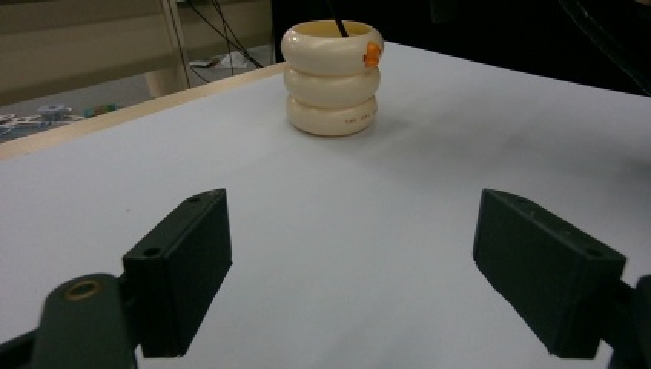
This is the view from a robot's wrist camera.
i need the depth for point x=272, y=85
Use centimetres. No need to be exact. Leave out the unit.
49
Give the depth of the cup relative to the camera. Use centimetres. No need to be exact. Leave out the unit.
32
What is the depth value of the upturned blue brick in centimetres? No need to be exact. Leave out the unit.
not visible
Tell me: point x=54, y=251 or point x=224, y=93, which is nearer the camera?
point x=54, y=251
